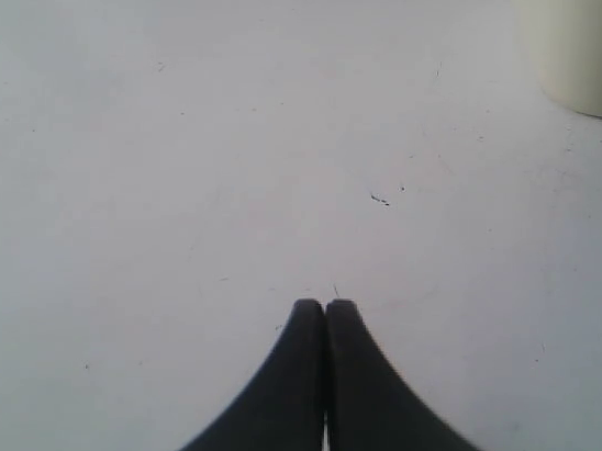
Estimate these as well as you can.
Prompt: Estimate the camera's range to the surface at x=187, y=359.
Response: approx. 26.0 cm

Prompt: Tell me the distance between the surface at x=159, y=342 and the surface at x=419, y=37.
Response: approx. 31.7 cm

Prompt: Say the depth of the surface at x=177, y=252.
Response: approx. 30.8 cm

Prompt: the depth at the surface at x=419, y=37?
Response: approx. 43.7 cm

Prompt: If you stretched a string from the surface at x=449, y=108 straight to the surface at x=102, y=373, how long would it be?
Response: approx. 26.8 cm

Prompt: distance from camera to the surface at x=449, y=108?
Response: approx. 36.8 cm

